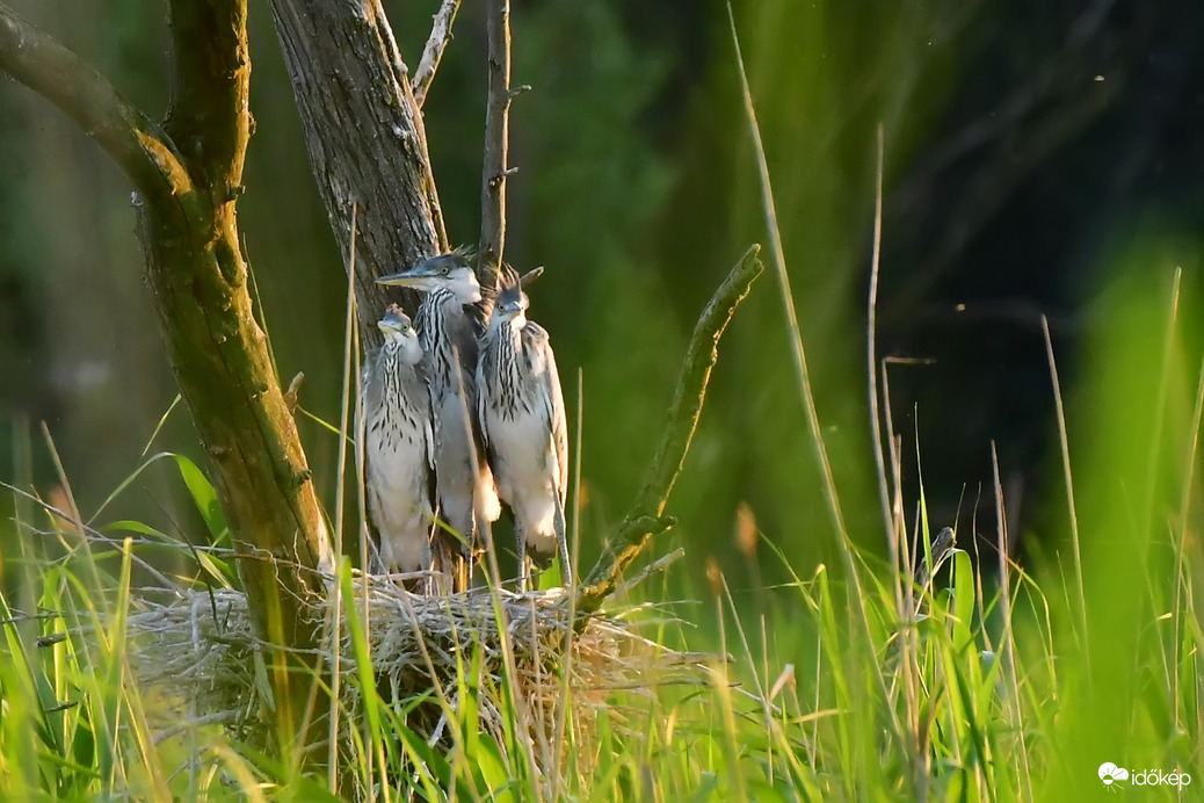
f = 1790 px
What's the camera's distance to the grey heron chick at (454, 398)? Roughly 337.1 cm
